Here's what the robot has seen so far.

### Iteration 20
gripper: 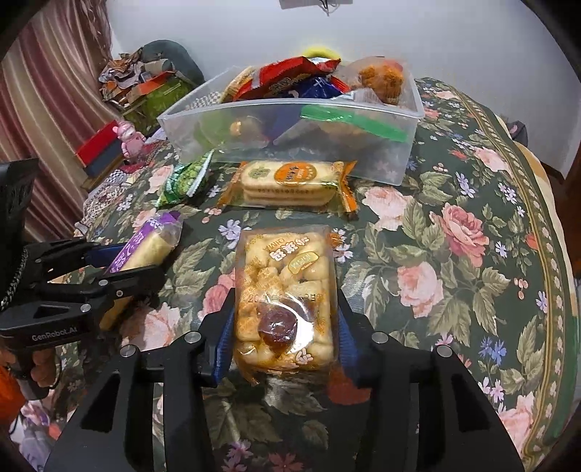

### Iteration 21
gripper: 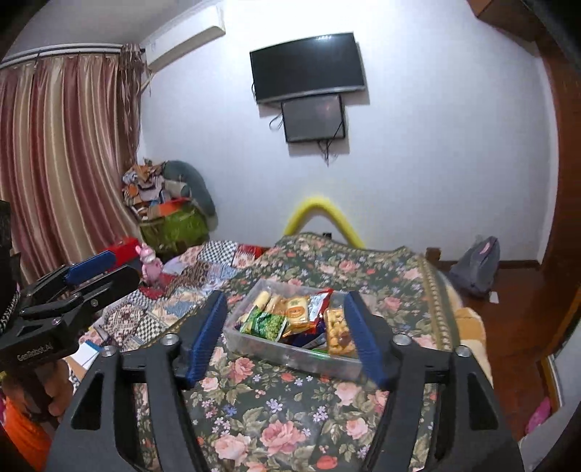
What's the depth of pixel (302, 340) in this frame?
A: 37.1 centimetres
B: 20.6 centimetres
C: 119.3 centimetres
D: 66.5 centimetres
A
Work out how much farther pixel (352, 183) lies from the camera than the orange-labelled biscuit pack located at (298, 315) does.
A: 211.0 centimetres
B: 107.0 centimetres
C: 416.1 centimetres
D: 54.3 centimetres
B
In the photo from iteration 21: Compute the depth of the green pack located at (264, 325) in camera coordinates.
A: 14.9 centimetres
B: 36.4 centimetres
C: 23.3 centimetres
B
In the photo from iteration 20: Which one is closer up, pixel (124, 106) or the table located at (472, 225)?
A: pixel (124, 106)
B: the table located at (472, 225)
B
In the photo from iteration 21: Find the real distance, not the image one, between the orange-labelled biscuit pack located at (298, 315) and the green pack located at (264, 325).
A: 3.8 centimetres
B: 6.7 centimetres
B
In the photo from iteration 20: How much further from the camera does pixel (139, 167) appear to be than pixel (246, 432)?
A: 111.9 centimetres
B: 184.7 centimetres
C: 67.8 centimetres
C
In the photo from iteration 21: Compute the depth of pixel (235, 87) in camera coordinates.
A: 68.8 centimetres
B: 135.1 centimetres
B
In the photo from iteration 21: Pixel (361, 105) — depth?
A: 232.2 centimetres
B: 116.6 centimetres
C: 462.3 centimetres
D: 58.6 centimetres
B
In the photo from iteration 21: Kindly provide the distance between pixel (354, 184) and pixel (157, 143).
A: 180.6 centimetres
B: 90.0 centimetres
A
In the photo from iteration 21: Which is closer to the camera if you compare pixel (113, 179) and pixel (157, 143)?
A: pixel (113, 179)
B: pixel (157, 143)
A
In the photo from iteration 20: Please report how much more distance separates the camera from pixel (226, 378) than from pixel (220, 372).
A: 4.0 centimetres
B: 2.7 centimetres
A
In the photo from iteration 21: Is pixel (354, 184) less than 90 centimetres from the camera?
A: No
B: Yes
A
